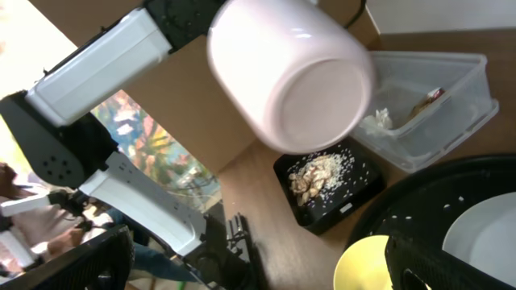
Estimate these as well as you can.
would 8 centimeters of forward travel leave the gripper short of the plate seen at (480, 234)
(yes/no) Yes
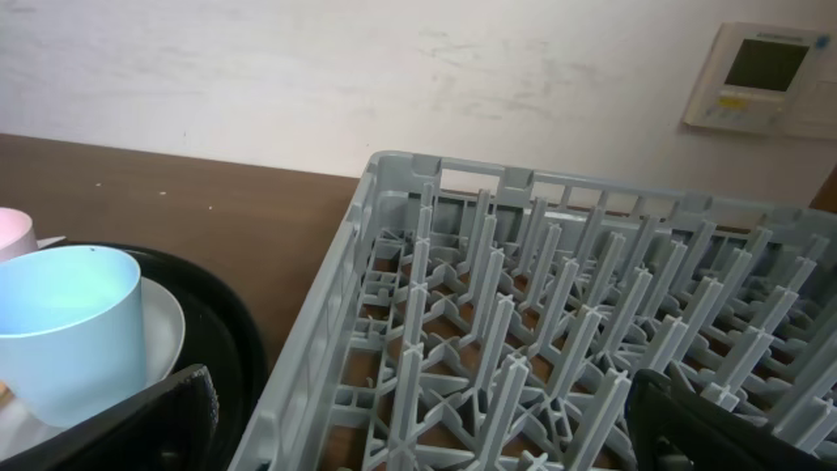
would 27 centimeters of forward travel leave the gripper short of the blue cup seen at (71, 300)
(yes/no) No
